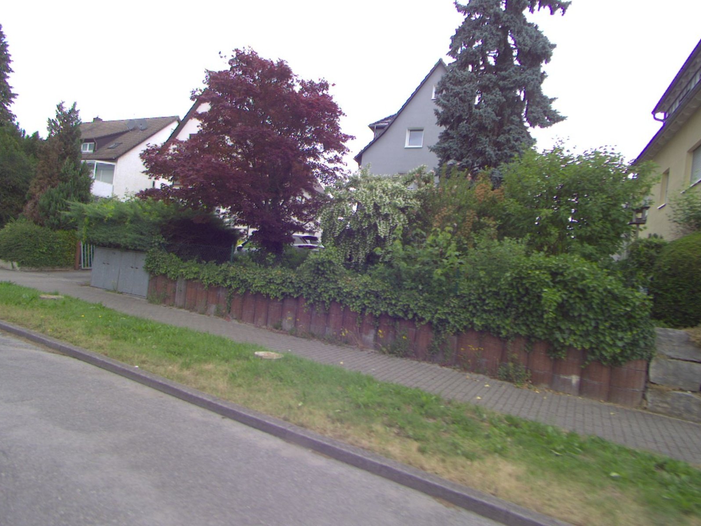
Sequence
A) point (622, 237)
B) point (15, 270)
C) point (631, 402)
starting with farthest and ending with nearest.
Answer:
1. point (15, 270)
2. point (622, 237)
3. point (631, 402)

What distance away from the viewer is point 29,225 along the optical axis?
51.7ft

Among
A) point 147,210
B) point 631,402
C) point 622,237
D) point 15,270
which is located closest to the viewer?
point 631,402

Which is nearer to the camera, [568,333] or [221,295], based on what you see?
[568,333]

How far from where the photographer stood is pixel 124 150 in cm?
3690

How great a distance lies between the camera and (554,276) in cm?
713

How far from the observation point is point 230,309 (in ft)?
34.4

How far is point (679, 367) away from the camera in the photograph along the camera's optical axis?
647 centimetres

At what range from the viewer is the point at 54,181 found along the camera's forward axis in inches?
665

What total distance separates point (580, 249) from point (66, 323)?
9.47 metres

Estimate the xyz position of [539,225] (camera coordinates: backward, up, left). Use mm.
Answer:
(-9111, 727, -3875)

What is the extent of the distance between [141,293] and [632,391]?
11.5 metres

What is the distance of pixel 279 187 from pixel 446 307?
7.62 metres

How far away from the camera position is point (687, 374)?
6.40 m

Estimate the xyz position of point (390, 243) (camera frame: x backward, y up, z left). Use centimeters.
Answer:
(-1057, 44, -96)

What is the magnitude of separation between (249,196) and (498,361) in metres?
6.95

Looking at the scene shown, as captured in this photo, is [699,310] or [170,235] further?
[170,235]

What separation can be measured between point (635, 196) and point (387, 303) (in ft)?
18.4

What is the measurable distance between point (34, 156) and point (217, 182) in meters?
15.9

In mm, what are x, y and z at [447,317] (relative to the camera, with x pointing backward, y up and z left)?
(-7865, -949, -1742)

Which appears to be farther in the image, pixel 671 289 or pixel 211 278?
pixel 211 278

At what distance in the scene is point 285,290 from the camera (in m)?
9.54

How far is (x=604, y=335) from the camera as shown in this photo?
6784mm
